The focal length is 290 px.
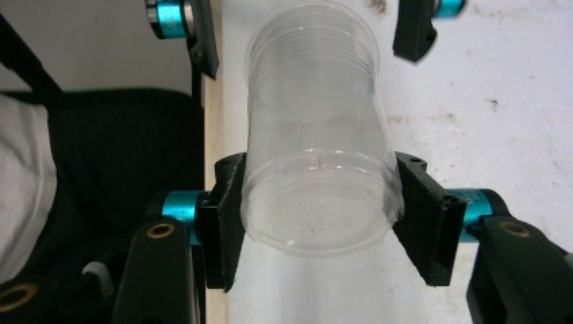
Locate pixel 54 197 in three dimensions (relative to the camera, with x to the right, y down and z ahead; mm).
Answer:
(-262, 40, 330)

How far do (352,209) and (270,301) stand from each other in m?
0.152

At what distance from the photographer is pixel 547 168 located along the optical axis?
258 millimetres

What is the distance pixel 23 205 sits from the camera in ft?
0.984

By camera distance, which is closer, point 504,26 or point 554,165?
point 554,165

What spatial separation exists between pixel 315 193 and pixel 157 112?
1.237ft

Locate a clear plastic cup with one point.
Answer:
[318,168]

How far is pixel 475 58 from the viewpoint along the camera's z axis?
0.297 meters

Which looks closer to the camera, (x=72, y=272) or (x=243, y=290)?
(x=243, y=290)

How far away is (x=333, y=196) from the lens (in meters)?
0.085

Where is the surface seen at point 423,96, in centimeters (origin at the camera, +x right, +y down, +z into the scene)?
(13.1, -6.3, 27.8)

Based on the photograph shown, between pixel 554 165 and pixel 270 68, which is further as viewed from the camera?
pixel 554 165

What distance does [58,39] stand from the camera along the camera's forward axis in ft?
3.143

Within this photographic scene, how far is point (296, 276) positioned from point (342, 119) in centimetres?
16.1

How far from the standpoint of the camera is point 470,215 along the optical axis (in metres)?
0.076

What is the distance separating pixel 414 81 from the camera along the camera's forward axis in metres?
0.283

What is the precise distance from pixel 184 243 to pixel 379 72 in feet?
0.884

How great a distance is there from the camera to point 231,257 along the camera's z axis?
85 mm
